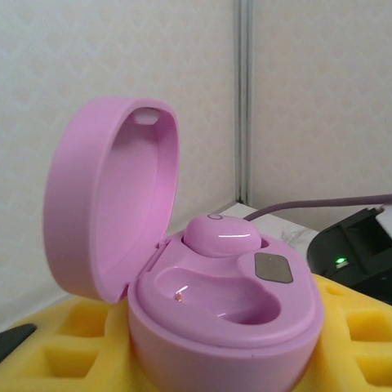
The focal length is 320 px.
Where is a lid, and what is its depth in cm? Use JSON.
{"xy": [112, 197], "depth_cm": 7.1}
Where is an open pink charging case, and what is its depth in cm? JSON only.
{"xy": [225, 310], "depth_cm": 6.5}
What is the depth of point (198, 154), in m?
0.815
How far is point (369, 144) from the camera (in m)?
0.709
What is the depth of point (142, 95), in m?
0.636
